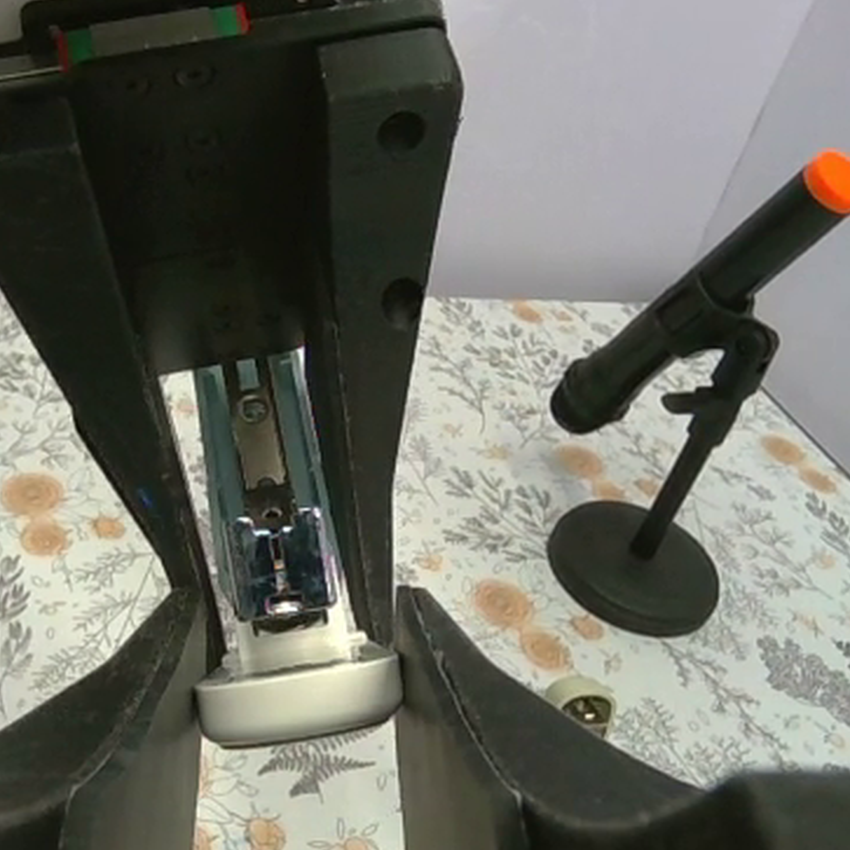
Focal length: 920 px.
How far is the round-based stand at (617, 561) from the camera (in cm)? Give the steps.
Real size ≈ 11.1 cm
Edge pixels: (554, 529), (713, 609)
Size in the image = √((713 − 554)² + (609 − 529)²) = 178 px
Distance = focal length × real size ÷ size in the image = 920 × 11.1 ÷ 178 = 57.4 cm
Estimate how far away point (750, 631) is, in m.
0.596
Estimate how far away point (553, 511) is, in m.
0.656
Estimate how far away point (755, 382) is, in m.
0.515
